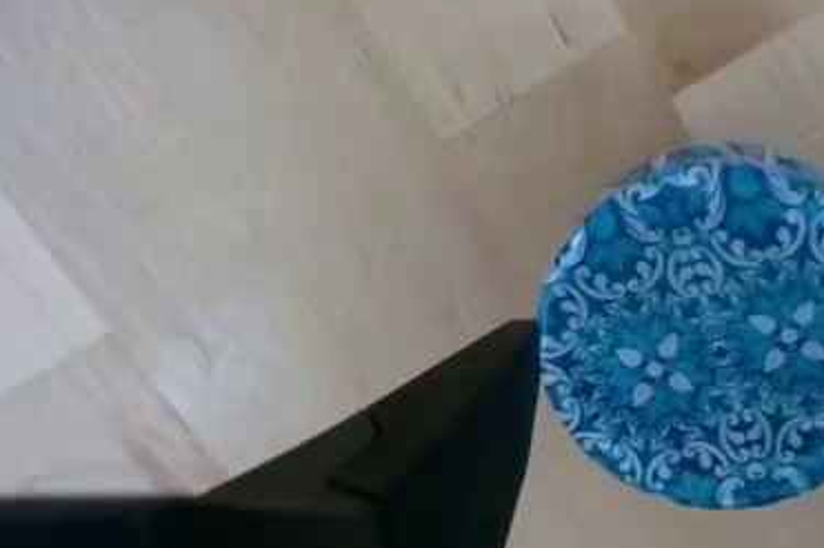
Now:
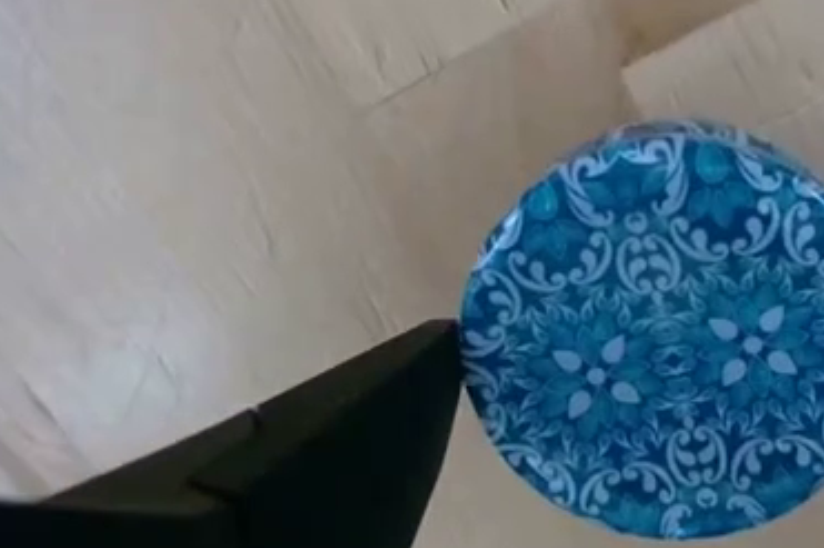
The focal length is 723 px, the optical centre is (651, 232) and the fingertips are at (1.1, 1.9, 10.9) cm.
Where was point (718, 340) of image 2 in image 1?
[758, 333]
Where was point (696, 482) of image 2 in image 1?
[746, 458]
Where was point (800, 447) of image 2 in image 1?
out of view
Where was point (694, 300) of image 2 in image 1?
[735, 300]
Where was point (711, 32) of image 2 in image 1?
[750, 60]
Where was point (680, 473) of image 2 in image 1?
[732, 450]
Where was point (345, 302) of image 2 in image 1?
[433, 311]
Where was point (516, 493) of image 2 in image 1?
[591, 475]
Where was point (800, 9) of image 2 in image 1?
out of view
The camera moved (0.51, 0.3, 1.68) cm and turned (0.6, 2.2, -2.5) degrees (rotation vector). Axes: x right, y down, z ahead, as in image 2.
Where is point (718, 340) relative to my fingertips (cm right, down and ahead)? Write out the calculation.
Match in image 1: (758, 333)
Lens distortion: small
With the camera's turn undone = (758, 333) rotated by (-0.6, -2.2, 2.5) degrees = (725, 344)
Disparity in x = 725 - 718 = 7 px, too small to triangulate
Depth by eye ~ 10.1 cm
Right of the camera = (x - centre x) * depth / focal length = (718 - 651) * 10.1 / 723 = 0.9 cm
Down from the camera = (y - centre y) * depth / focal length = (340 - 232) * 10.1 / 723 = 1.5 cm
Offset = (right, down, depth) - fingertips = (0.9, 1.5, 10.1) - (1.1, 1.9, 10.9) = (-0.2, -0.4, -0.8) cm
Between the fingers? yes
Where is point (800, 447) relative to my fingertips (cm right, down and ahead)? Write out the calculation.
Match in image 1: out of view, so can't triangulate
Depth by eye ~ 10.4 cm
Right of the camera = (x - centre x) * depth / focal length = (800 - 651) * 10.4 / 723 = 2.1 cm
Down from the camera = (y - centre y) * depth / focal length = (447 - 232) * 10.4 / 723 = 3.1 cm
Offset = (right, down, depth) - fingertips = (2.1, 3.1, 10.4) - (1.1, 1.9, 10.9) = (1.0, 1.2, -0.5) cm
Between the fingers? yes
